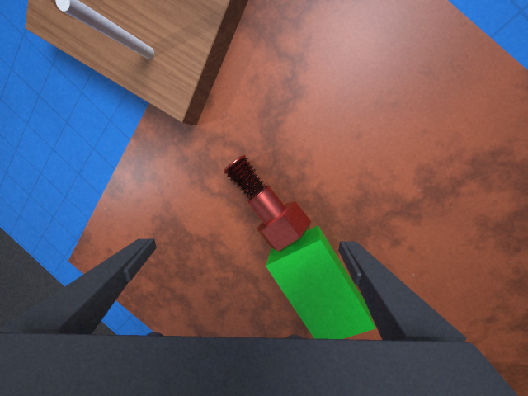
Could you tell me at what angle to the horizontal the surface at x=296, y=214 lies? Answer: about 60°
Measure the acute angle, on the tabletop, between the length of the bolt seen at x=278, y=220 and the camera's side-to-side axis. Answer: about 51°
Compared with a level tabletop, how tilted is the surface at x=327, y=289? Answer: about 0°
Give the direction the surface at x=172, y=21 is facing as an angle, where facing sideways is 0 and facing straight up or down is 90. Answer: about 90°
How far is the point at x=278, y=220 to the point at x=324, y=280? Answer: about 5 cm
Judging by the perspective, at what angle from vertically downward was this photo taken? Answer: about 18°
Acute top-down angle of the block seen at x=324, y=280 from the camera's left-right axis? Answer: about 57°
